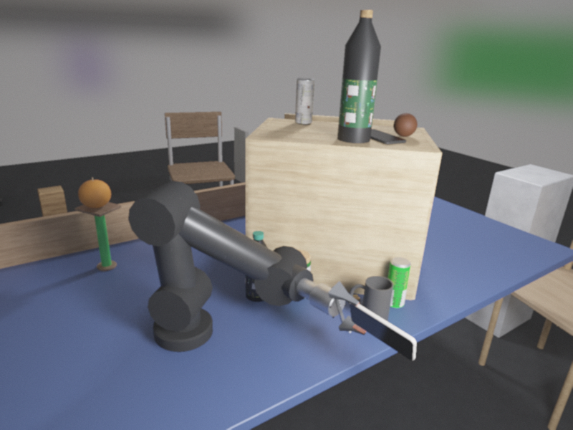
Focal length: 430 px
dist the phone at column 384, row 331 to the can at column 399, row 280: 0.30 meters
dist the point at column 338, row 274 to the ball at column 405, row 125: 0.45 meters
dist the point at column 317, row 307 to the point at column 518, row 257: 0.89 meters
